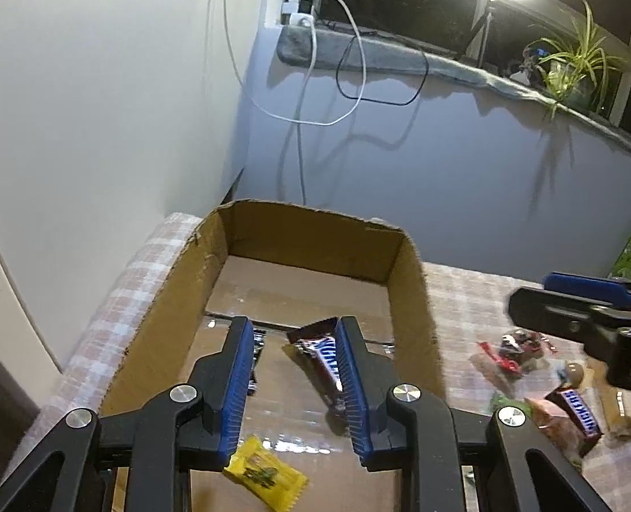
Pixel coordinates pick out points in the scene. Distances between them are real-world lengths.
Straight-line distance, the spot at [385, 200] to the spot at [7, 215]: 73.8 centimetres.
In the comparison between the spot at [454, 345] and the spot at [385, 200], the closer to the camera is the spot at [454, 345].
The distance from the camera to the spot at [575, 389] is 26.1 centimetres.
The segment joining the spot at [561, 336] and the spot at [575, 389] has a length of 23.0 centimetres.
